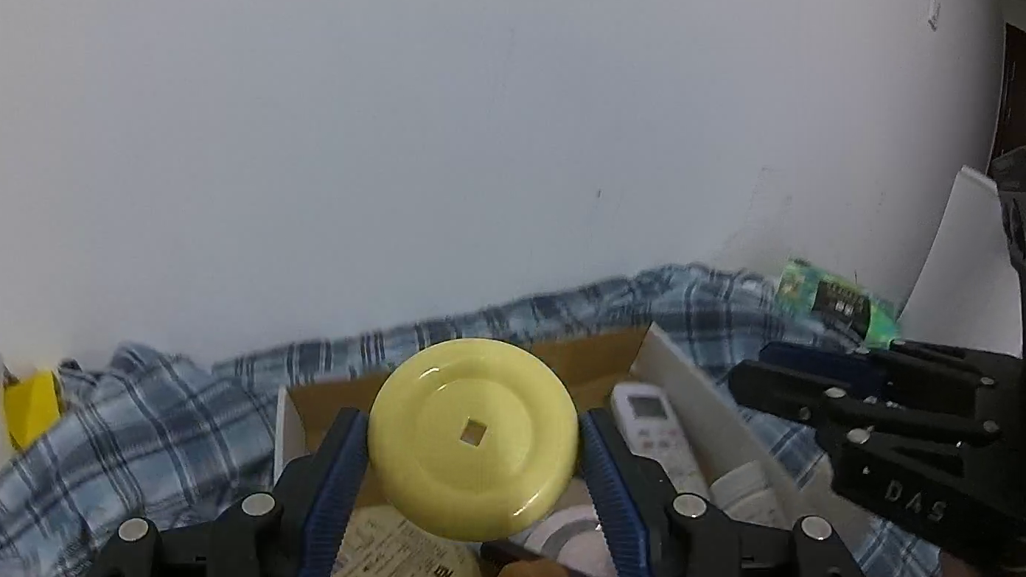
A robot reported the yellow disc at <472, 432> as the more distant object compared with the white remote. Was that report accurate?

no

If the photo were rotated 180 degrees, which side of the yellow disc would the white remote be on, right or left?

left

If the robot was trying to centre the blue plaid cloth at <161, 438>, did its aim overshoot to the right?

yes

In a camera coordinate system whose z axis points into the scene, would the white remote sit at a higher z than the yellow disc?

yes

In standard image pixel coordinates, would the check x(the white remote) > x(the yellow disc) pass?

yes

